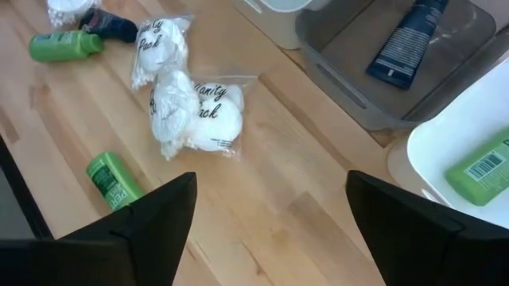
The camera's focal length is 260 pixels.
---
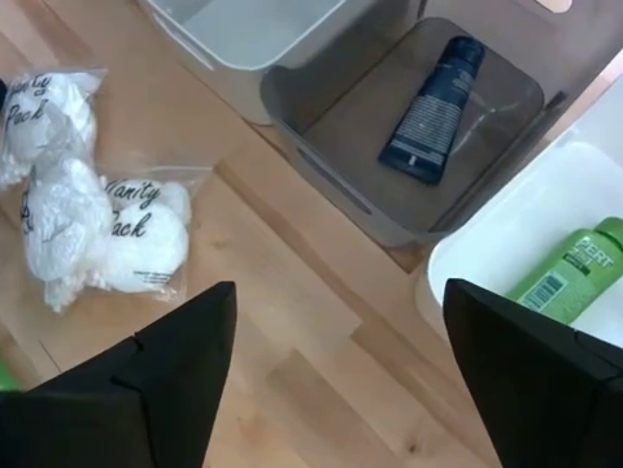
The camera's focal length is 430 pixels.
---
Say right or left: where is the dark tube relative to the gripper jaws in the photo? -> right
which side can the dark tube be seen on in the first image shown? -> right
